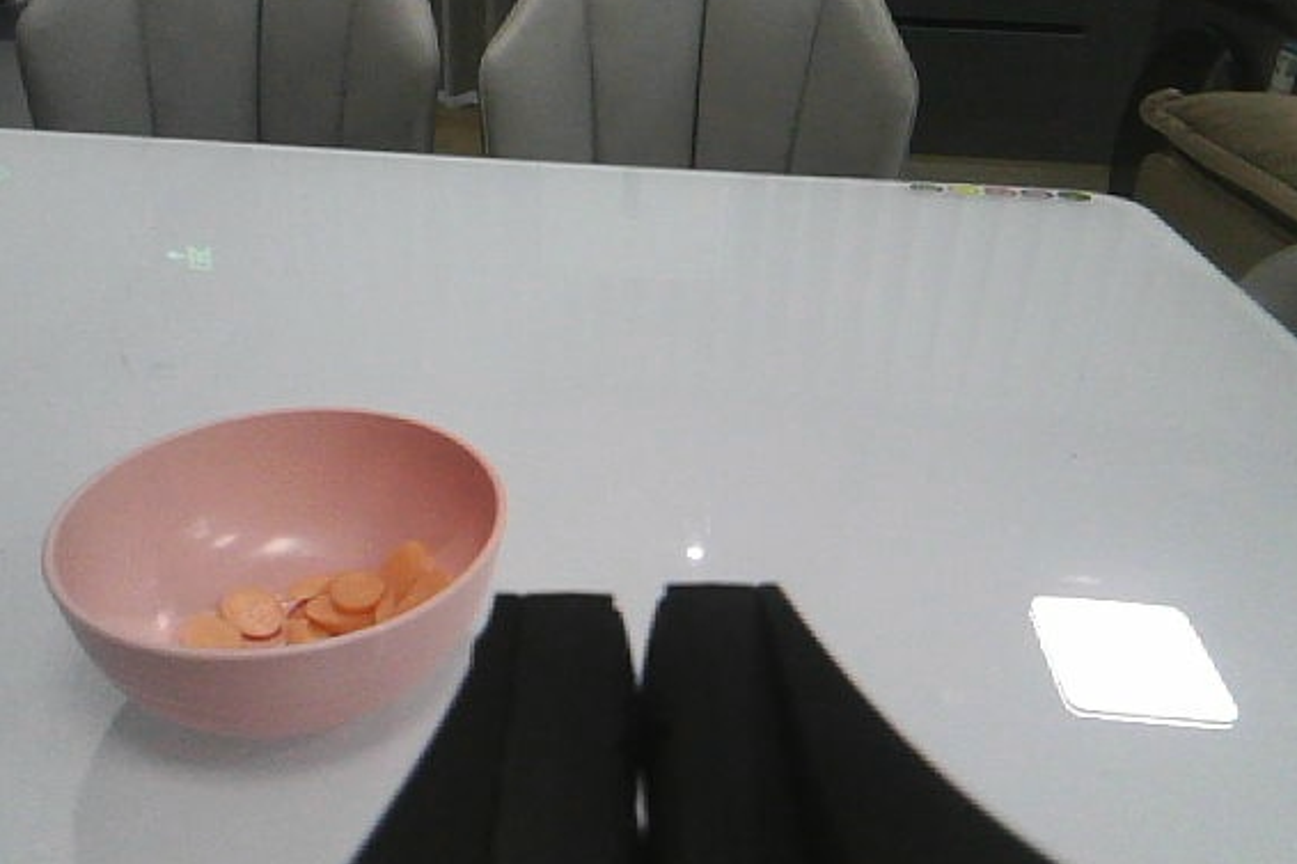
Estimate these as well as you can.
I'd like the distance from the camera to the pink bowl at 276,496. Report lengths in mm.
Approximately 410 millimetres
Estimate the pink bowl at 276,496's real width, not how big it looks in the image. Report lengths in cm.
Approximately 12.3 centimetres
